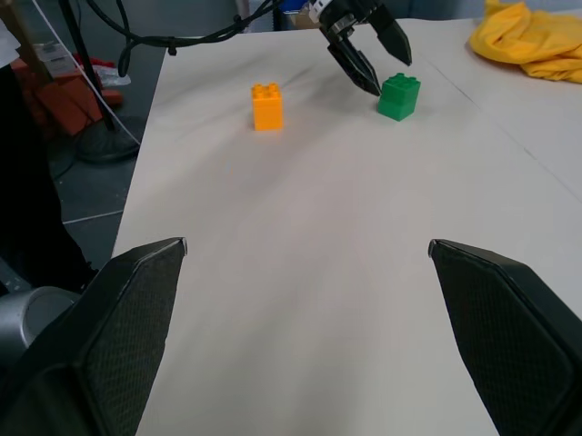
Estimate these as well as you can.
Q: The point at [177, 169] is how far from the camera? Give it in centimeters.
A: 34.7 cm.
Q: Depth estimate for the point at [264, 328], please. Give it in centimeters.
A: Depth: 22.0 cm.
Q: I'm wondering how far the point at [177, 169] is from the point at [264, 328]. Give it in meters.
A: It's about 0.194 m.
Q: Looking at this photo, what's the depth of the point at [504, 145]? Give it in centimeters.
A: Close to 37.1 cm.
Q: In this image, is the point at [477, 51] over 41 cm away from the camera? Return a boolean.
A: true
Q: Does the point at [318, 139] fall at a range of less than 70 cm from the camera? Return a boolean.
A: true
